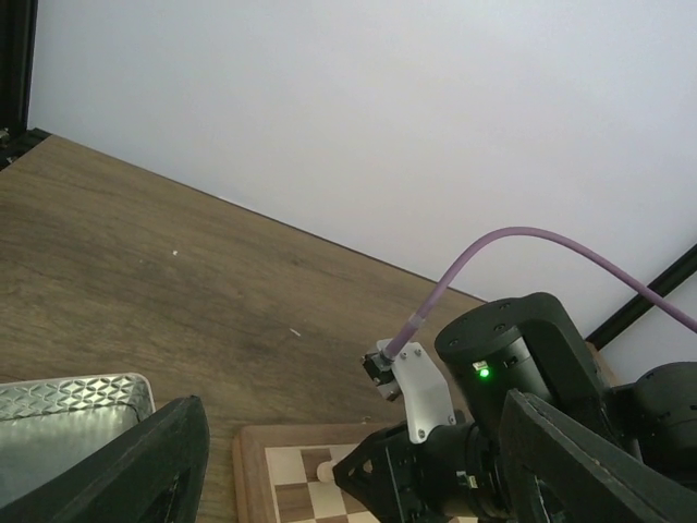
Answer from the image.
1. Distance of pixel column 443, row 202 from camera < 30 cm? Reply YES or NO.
NO
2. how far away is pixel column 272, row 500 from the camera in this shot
34.2 cm, roughly.
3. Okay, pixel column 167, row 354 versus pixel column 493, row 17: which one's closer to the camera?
Closer: pixel column 167, row 354
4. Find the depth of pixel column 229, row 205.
Close to 68.4 cm.
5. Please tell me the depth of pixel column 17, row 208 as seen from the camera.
Close to 47.1 cm.
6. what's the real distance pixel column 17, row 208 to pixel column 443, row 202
Looks like 61.2 cm.
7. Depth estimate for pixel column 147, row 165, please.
67.1 cm or so.
